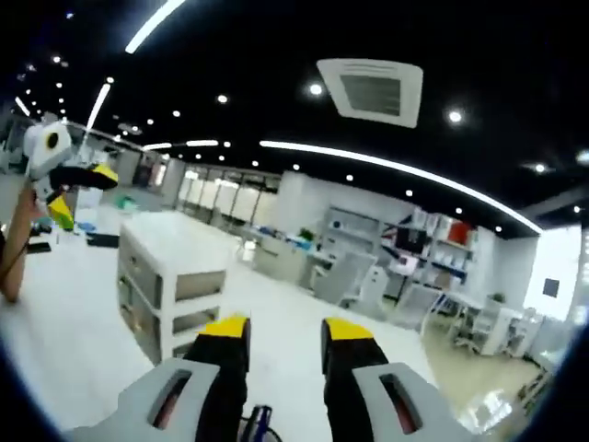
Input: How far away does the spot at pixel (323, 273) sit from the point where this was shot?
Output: about 2.02 m
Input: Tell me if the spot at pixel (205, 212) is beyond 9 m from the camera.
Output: no
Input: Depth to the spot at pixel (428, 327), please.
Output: about 2.62 m
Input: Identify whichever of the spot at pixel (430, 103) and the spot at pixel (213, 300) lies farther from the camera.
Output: the spot at pixel (430, 103)
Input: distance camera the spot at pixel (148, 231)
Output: about 0.28 m
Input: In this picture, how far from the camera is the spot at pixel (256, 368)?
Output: about 0.34 m
